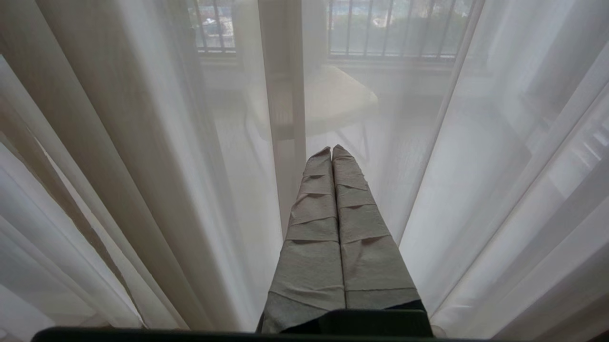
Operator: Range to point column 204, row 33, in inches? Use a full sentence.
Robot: Along the camera's viewing axis, point column 204, row 33 is 15.5 inches out.
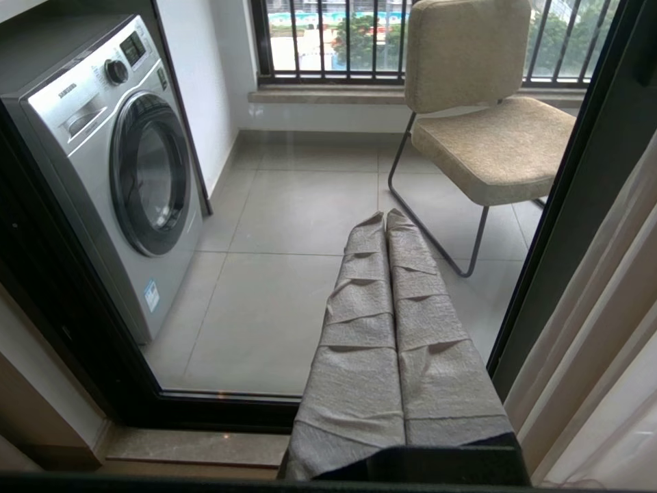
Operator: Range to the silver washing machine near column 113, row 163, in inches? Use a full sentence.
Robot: Along the camera's viewing axis, the silver washing machine near column 113, row 163 is 39.2 inches out.
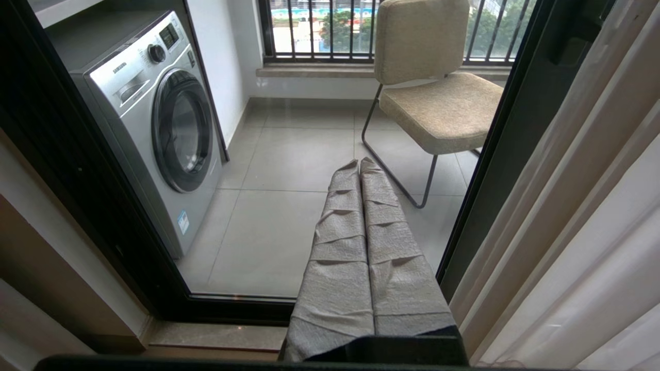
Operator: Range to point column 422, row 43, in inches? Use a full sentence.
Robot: Along the camera's viewing axis, point column 422, row 43 is 55.0 inches out.
